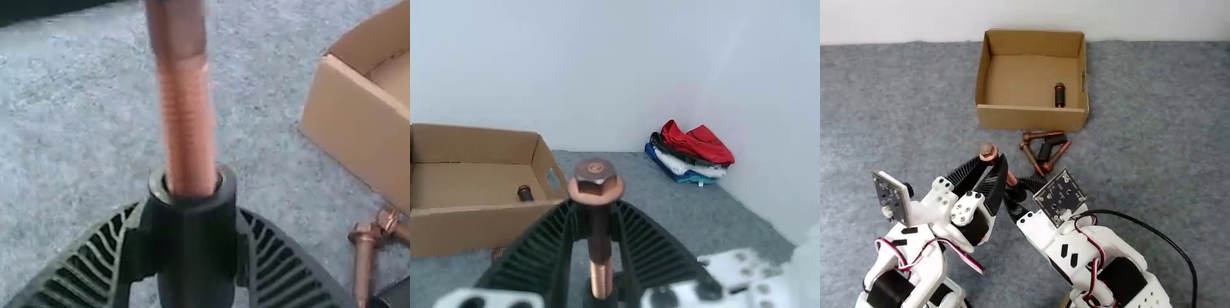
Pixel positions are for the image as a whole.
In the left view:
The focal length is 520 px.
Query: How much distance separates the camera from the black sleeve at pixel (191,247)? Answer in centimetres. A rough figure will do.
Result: about 12 cm
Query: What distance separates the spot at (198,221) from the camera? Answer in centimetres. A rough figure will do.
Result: about 12 cm
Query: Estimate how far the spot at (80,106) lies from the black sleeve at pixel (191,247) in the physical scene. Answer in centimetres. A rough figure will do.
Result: about 26 cm
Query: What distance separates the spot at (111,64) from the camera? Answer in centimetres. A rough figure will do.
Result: about 39 cm
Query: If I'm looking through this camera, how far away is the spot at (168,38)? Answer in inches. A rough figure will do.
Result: about 4 in
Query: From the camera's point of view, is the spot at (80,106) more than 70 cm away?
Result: no
